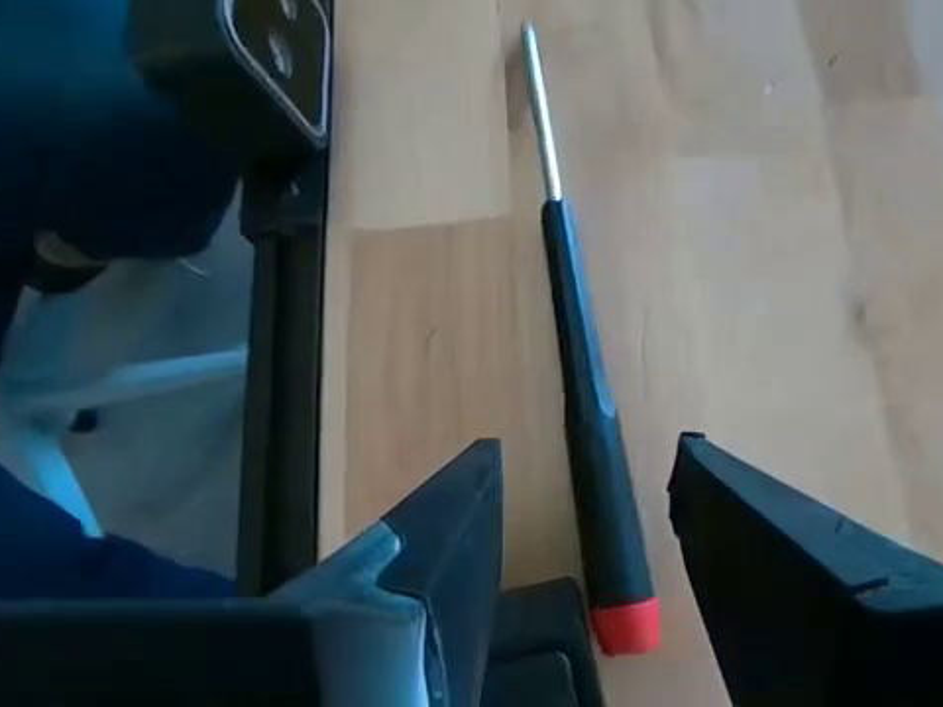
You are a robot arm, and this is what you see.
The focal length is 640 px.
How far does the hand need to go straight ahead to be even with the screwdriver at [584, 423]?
1.5 inches.
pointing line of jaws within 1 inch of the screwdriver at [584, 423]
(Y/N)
Y.
